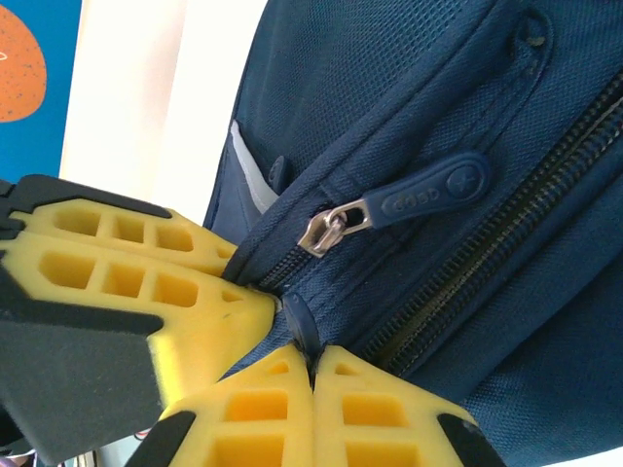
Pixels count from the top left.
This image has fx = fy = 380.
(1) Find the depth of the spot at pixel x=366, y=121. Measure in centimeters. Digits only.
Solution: 9.1
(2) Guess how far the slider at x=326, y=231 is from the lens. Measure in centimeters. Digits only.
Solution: 9.5
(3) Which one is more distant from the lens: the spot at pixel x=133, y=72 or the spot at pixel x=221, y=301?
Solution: spot at pixel x=133, y=72
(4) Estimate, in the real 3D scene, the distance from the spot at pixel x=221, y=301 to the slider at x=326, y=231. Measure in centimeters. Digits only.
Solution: 3.3
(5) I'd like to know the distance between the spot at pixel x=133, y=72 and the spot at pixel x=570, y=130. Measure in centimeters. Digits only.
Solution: 70.0
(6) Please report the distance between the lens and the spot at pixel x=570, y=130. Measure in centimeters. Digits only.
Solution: 7.8
